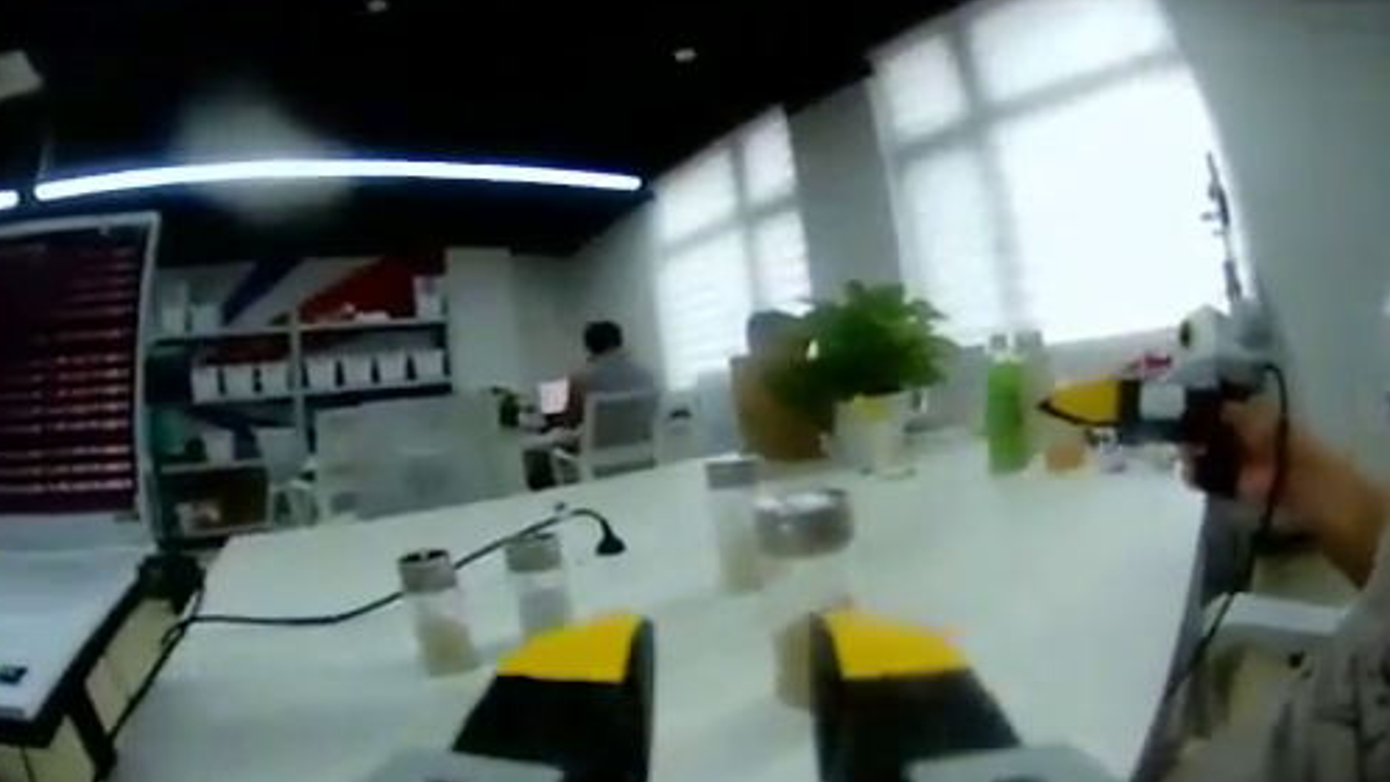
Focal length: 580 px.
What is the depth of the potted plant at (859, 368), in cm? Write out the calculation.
Physical span: about 33.3 cm
Endpoints: (821, 427), (909, 294)
Span in the image = sqrt((909 - 821)^2 + (427 - 294)^2) = 159 px
Depth = focal length * physical span / span in the image = 580 * 33.3 / 159 = 121.5 cm
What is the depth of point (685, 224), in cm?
441.9
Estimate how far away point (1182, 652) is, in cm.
24.3
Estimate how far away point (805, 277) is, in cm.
355.4
